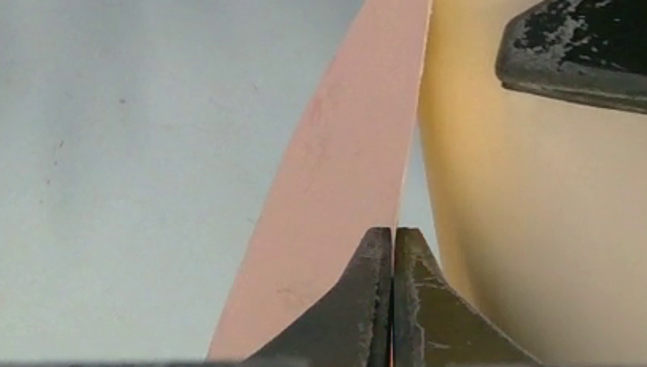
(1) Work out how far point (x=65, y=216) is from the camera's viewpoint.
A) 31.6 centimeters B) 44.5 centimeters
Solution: B)
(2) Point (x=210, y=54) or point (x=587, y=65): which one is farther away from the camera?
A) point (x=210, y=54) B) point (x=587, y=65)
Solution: A)
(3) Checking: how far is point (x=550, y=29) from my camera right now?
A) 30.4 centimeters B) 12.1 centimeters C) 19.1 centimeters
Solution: B)
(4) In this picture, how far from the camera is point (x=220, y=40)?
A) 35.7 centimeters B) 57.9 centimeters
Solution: B)
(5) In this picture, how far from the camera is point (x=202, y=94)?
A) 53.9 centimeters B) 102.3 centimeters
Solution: A)
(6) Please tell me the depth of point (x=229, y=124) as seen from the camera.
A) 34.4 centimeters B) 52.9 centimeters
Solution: B)
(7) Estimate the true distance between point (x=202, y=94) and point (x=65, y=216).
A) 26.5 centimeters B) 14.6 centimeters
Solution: B)
